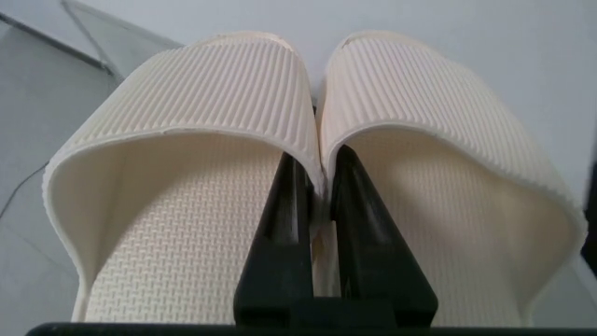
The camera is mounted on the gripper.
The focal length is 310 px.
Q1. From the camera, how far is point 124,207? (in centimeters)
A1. 19 centimeters

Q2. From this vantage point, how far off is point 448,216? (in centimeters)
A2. 20 centimeters

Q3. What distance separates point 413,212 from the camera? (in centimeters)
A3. 20 centimeters

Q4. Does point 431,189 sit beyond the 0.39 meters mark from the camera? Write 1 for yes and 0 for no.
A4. 0

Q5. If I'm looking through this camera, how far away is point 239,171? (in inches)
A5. 9 inches

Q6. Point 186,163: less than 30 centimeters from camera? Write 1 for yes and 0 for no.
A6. 1

